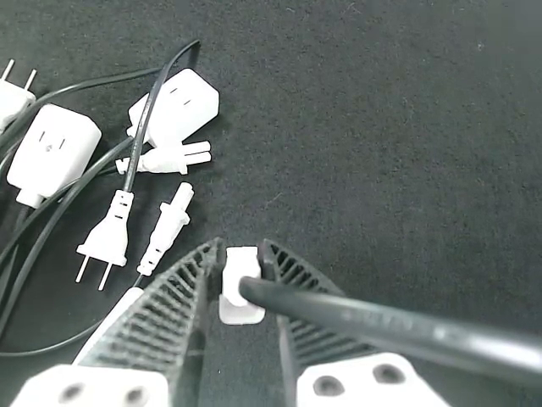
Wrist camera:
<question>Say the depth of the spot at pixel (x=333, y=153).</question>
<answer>Looks like 24.3 centimetres.</answer>
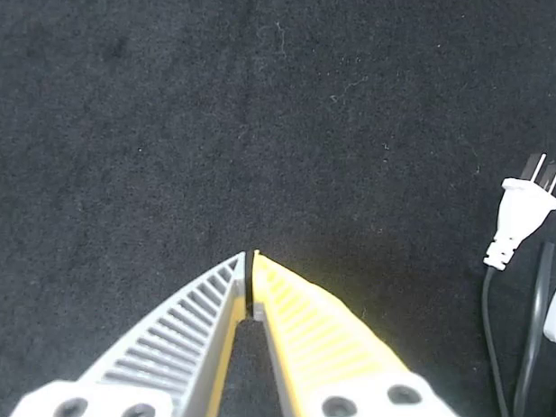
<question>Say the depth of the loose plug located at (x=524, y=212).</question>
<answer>Looks like 17.6 centimetres.</answer>
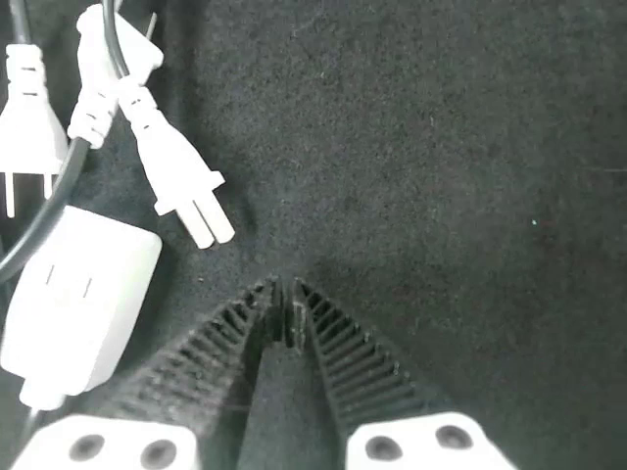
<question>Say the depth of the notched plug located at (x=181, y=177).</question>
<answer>Looks like 12.7 centimetres.</answer>
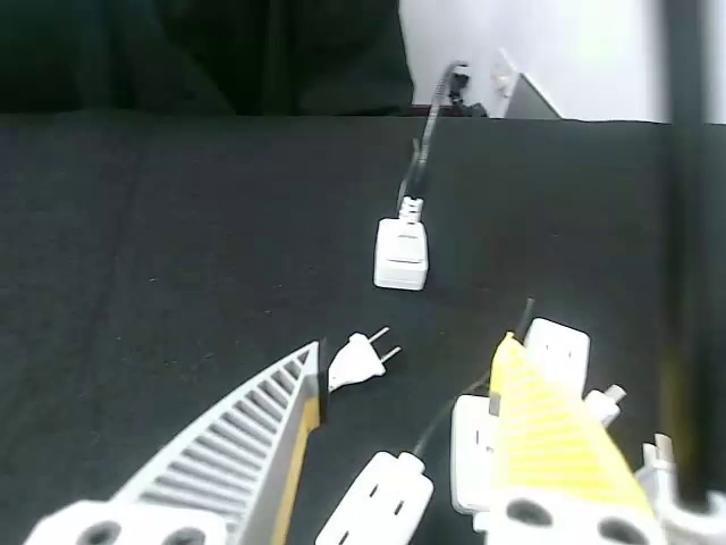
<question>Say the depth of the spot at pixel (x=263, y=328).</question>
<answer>Looks like 28.5 centimetres.</answer>
